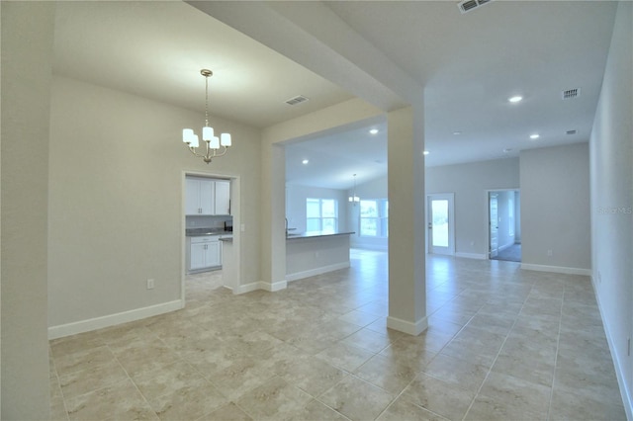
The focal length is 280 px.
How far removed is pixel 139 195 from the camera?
3.66 metres

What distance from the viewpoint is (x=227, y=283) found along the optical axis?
17.3ft

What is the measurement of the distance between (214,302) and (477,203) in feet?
24.6

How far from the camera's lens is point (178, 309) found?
398 centimetres

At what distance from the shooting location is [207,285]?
5.45 meters

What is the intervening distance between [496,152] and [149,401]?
807cm

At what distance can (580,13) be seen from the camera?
2088 mm

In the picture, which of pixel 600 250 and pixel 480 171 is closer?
pixel 600 250

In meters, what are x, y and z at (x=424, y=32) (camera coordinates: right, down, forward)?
(0.89, -1.46, 2.30)

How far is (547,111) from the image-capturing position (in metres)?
4.12

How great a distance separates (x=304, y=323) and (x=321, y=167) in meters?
5.96

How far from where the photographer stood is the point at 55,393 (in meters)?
2.11

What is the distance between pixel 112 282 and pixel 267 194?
2523 millimetres

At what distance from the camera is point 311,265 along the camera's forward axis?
6047mm

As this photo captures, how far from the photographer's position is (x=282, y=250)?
504 centimetres

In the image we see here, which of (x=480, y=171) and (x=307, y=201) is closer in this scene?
(x=480, y=171)

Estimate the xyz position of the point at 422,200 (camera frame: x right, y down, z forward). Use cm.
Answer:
(123, -12, 326)

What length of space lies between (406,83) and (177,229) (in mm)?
3496

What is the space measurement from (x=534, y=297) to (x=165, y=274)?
18.0 ft

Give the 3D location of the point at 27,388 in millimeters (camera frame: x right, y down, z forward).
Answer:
(-746, 461, 725)

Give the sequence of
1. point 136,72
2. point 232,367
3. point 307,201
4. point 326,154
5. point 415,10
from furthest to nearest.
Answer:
point 307,201 > point 326,154 > point 136,72 > point 232,367 > point 415,10

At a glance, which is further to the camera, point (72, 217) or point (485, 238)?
point (485, 238)

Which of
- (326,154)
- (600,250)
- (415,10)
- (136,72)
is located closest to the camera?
(415,10)
